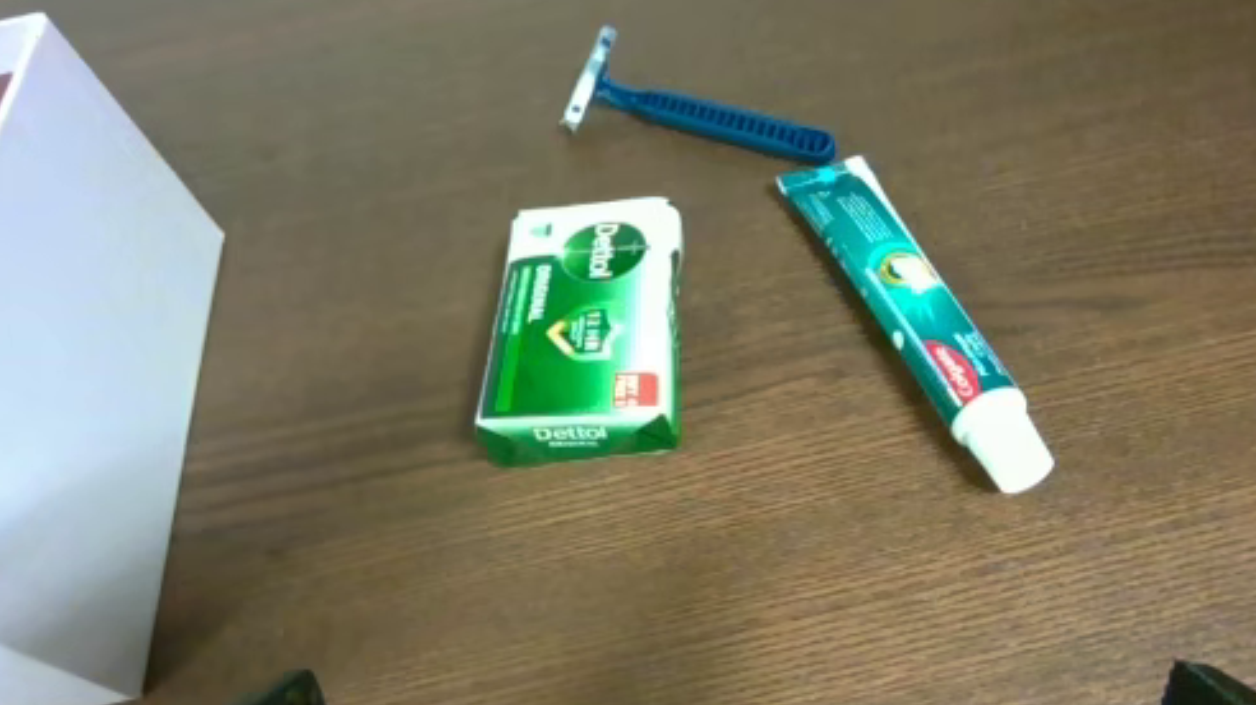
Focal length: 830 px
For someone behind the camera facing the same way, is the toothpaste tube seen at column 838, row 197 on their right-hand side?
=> yes
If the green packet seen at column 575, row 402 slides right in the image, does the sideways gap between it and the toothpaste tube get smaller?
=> yes
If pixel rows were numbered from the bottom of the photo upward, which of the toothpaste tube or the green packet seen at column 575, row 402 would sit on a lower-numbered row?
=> the green packet
